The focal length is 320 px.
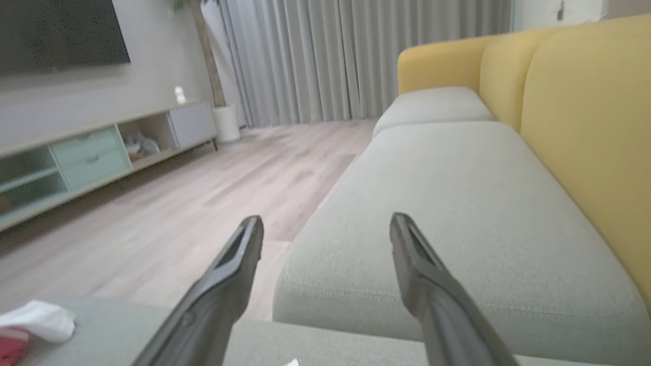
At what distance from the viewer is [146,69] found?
274.0cm

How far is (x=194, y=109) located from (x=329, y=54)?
1.57m

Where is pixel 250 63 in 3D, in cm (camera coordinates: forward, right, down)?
(377.0, -88.0, -140.0)

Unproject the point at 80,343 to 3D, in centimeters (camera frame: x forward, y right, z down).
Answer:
(40.5, -33.4, 21.8)

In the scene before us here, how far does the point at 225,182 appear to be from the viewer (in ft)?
7.01

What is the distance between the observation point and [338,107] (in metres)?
3.64

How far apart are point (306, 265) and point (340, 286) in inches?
3.18

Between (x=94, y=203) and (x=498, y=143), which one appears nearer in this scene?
(x=498, y=143)

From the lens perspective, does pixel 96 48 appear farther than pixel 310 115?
No

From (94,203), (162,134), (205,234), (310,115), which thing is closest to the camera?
(205,234)

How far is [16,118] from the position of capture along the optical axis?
185.7 centimetres

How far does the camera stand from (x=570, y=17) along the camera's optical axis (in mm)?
1563

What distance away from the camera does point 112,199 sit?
211.5 centimetres

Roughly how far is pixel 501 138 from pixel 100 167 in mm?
2236

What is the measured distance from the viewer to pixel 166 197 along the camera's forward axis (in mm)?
2023

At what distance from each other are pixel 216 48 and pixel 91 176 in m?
2.21

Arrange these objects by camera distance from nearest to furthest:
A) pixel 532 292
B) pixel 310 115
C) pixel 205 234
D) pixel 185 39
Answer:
pixel 532 292
pixel 205 234
pixel 185 39
pixel 310 115

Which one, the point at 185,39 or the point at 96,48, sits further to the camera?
the point at 185,39

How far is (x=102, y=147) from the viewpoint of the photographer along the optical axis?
6.605 feet

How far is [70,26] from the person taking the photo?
207.5 centimetres

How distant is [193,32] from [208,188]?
2.05m

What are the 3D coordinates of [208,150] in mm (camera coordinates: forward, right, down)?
(3124, -1156, -317)

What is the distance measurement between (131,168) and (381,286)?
225.3cm
